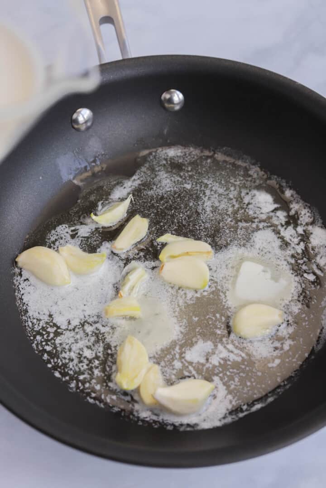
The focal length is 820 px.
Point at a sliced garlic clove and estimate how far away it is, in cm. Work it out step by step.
Pixel: (184, 396)
Edge pixels: (157, 401), (212, 391)
Size in pixels = √((212 - 157)² + (401 - 391)²) = 56 px
Actual size ≈ 3.0 cm
Depth = focal length · actual size / size in pixels = 820 · 3.0 / 56 = 43.9 cm
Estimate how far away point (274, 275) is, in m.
0.51
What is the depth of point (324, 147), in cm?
55.4
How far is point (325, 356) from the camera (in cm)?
47.3
